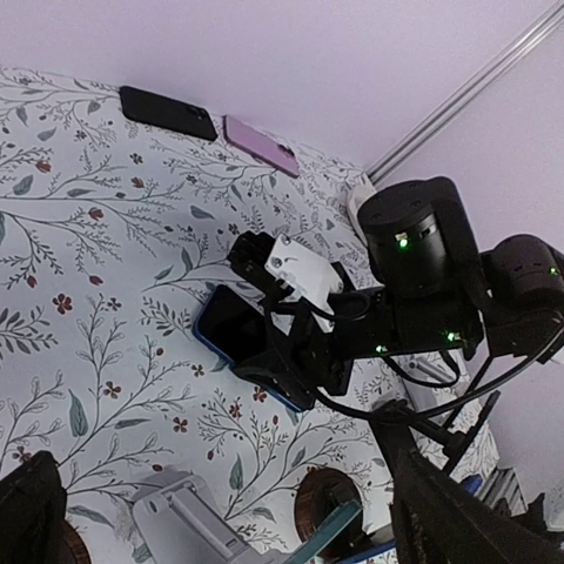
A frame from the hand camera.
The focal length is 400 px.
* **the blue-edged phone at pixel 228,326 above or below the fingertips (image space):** above
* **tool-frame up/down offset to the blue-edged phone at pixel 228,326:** 11.9 centimetres down
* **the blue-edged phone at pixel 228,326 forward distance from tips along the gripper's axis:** 26.0 centimetres
